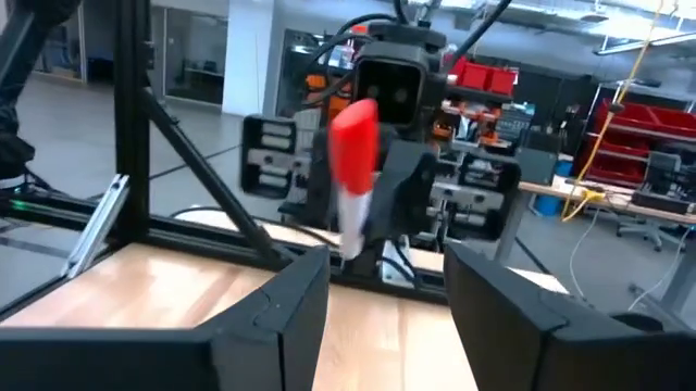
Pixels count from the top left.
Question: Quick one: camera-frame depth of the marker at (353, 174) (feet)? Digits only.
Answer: 0.4

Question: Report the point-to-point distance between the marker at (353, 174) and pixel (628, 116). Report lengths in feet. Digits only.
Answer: 15.5

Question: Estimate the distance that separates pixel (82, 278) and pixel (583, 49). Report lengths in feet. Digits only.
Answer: 16.9

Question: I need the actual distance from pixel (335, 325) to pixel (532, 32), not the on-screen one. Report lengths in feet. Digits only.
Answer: 15.7

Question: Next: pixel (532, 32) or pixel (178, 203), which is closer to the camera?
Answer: pixel (178, 203)

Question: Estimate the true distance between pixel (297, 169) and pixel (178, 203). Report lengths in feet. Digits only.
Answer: 8.8

